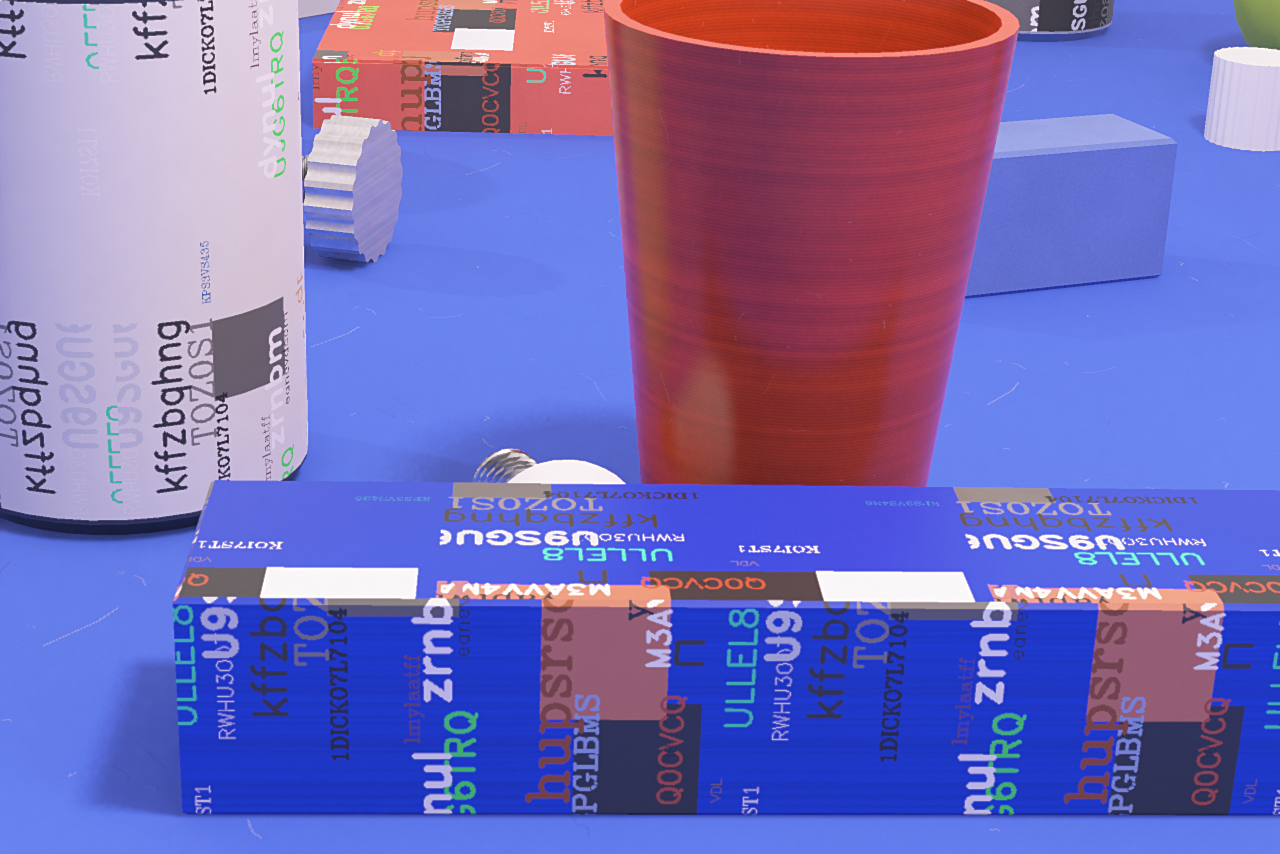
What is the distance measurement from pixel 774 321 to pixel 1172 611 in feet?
0.297

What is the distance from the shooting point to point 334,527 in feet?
1.194

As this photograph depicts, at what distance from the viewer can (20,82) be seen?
411 mm

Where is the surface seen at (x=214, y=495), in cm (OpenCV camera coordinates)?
(-7.0, 1.1, 37.4)

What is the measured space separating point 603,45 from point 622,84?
37.8cm

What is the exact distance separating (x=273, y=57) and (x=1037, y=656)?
0.612 ft

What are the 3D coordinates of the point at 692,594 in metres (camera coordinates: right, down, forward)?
(0.008, 0.025, 0.345)

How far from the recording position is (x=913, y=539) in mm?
367

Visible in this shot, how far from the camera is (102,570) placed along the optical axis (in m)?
0.433

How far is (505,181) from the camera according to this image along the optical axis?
2.284 feet

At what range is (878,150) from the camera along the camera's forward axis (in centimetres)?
38.6

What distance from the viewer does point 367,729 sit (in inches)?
13.69

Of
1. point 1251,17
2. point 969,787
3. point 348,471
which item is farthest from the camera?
point 1251,17

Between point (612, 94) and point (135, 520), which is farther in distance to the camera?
point (135, 520)

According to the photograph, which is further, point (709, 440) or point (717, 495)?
point (709, 440)

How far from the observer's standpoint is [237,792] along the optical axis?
13.81 inches
